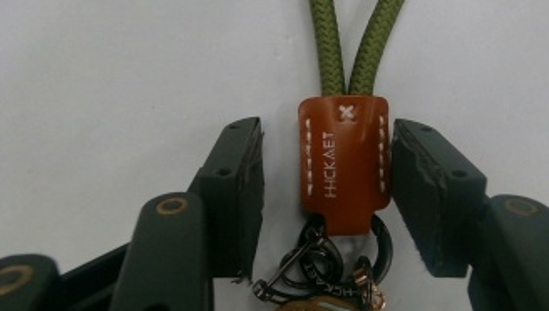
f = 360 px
the surface at 235,234 distance to camera - 2.9in
camera depth of the surface at 360,260 - 4.2in
the surface at 84,159 depth value - 4.4in
the surface at 487,96 z distance from camera - 4.4in
lens-to-surface at 52,116 distance - 4.4in
the surface at 511,132 depth - 4.4in
distance camera to the surface at 308,219 - 4.2in
distance the surface at 52,116 to the surface at 84,159 - 0.6in
